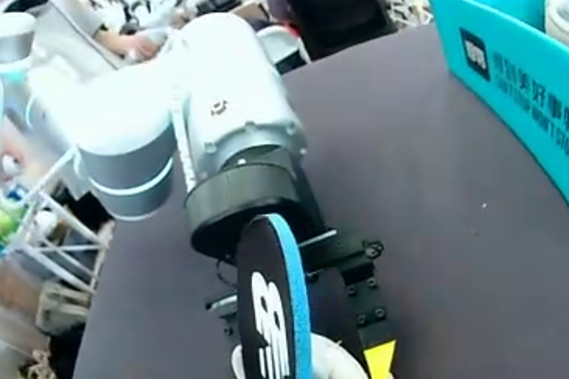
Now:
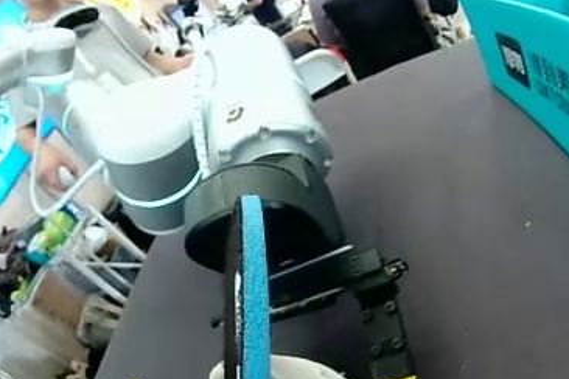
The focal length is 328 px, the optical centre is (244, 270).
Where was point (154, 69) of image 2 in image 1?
[104, 49]
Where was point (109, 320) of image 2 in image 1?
[67, 305]
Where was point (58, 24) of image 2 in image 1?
[9, 8]
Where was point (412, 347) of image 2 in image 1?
[391, 316]
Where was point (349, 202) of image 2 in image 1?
[320, 182]
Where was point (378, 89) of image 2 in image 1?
[338, 70]
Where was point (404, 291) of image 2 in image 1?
[381, 268]
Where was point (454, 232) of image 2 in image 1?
[418, 212]
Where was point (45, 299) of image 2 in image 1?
[1, 289]
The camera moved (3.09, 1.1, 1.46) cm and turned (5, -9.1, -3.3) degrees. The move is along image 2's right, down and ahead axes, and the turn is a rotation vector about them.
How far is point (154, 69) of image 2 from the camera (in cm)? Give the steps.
Same point in image 1: (104, 49)
Lens distortion: too large to triangulate
Depth ≈ 85.1 cm
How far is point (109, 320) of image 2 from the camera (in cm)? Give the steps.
Same point in image 1: (67, 305)
Lens distortion: too large to triangulate
Depth ≈ 182.1 cm
